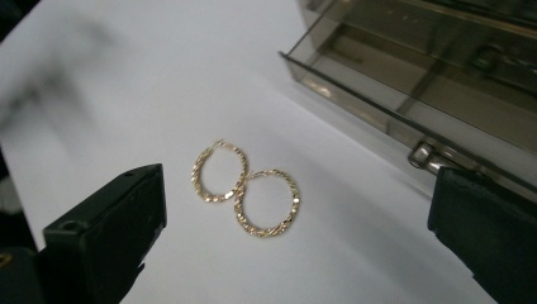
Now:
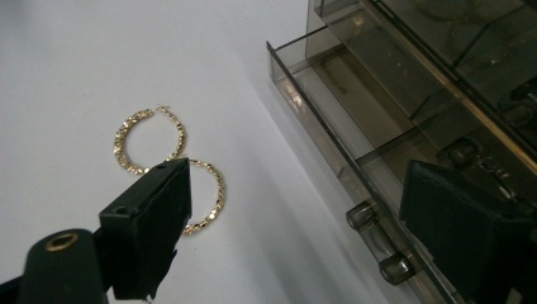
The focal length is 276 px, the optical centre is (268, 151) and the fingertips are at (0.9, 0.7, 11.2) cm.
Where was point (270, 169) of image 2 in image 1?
[325, 152]
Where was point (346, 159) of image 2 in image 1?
[388, 114]
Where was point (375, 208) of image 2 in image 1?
[431, 142]
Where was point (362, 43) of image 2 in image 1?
[359, 14]
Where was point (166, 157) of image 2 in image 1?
[237, 179]
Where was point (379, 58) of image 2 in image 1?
[377, 18]
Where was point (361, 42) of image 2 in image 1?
[357, 14]
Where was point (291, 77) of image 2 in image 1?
[312, 69]
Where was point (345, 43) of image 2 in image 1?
[343, 21]
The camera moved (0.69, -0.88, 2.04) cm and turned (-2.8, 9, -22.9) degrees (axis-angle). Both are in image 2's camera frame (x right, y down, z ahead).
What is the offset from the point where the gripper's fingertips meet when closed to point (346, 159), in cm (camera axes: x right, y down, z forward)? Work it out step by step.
Same point in image 1: (388, 114)
Lens distortion: small
Corrected for the turn = (388, 114) rotated by (2.8, -9, 22.9) degrees = (348, 142)
Disparity in y = 142 − 159 = -17 px
Pixels from centre = 142 − 151 = -9 px
Depth = (focal length × move down − pixels from centre × move ahead) ÷ disparity = (276 × (-0.88) − (-9) × 2.04) ÷ (-17) = (-242.88 − (-18.36)) ÷ (-17) = -224.52 ÷ (-17) = 13.2 cm
Right of the camera = (x − centre x) × depth ÷ focal length = (346 − 268) × 13.2 ÷ 276 = 3.7 cm
Down from the camera = (y − centre y) × depth ÷ focal length = (159 − 151) × 13.2 ÷ 276 = 0.4 cm
From the fingertips = (right, down, depth) − fingertips = (3.7, 0.4, 13.2) − (0.9, 0.7, 11.2) = (2.8, -0.3, 2.0) cm
Would the fingertips close on that exact spot? no
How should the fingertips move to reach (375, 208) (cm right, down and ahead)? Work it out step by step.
Same point in image 1: (431, 142)
Lens distortion: small
Corrected for the turn = (431, 142) rotated by (2.8, -9, 22.9) degrees = (372, 181)
Disparity in y = 181 − 208 = -27 px
Pixels from centre = 181 − 151 = 30 px
Depth = (focal length × move down − pixels from centre × move ahead) ÷ disparity = (276 × (-0.88) − 30 × 2.04) ÷ (-27) = (-242.88 − 61.2) ÷ (-27) = -304.08 ÷ (-27) = 11.3 cm
Right of the camera = (x − centre x) × depth ÷ focal length = (375 − 268) × 11.3 ÷ 276 = 4.4 cm
Down from the camera = (y − centre y) × depth ÷ focal length = (208 − 151) × 11.3 ÷ 276 = 2.3 cm
From the fingertips = (right, down, depth) − fingertips = (4.4, 2.3, 11.3) − (0.9, 0.7, 11.2) = (3.5, 1.6, 0.1) cm
Would the fingertips close on that exact spot? maybe
